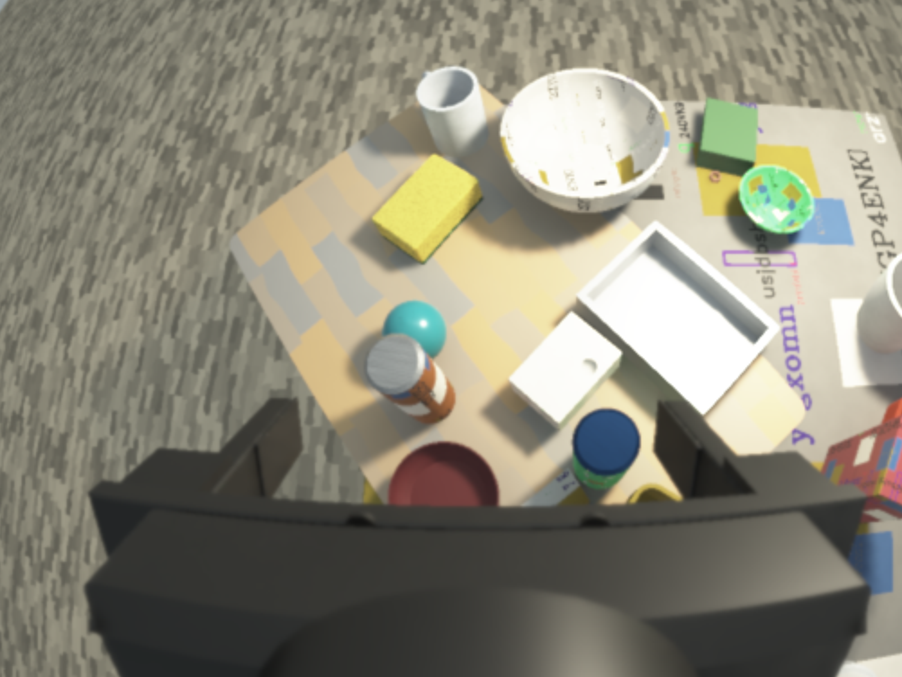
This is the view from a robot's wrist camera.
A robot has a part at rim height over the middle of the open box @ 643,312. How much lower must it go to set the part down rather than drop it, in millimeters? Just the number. 36
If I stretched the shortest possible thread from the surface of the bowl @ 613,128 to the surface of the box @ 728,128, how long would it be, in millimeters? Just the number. 54
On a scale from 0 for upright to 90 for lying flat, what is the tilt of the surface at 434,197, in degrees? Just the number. 90
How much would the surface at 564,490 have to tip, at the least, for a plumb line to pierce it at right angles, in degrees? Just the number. 66
